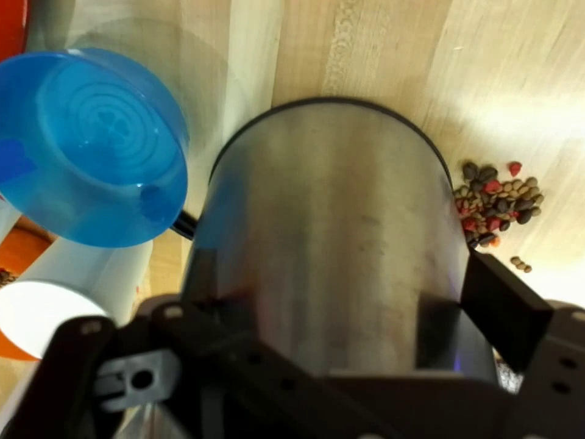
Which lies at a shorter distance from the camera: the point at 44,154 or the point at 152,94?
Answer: The point at 152,94.
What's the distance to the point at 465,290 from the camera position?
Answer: 16.3 centimeters.
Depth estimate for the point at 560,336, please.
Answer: 11.0 centimeters.
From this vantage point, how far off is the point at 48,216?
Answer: 26.8 centimeters.
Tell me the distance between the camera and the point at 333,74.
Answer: 23.7 centimeters.
